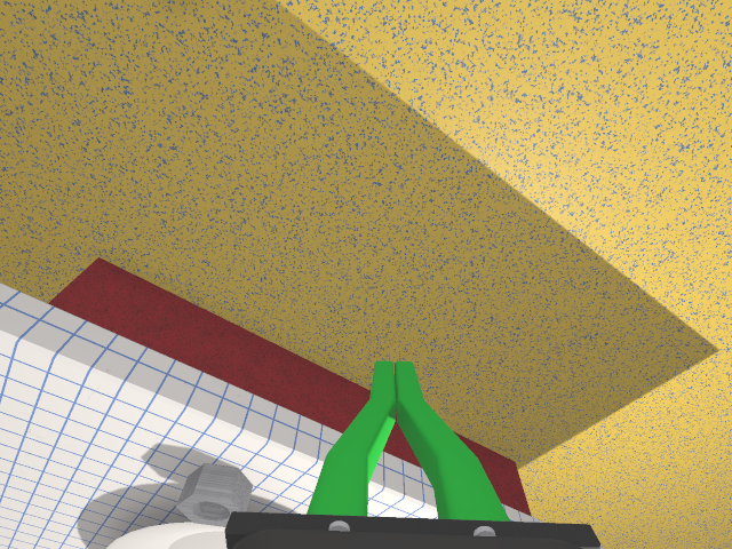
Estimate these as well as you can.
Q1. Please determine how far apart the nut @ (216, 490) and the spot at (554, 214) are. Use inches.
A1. Around 38.3 inches

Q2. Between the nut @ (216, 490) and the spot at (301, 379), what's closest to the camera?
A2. The nut @ (216, 490)

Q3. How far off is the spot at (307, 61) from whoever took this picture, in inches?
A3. Around 32.2 inches

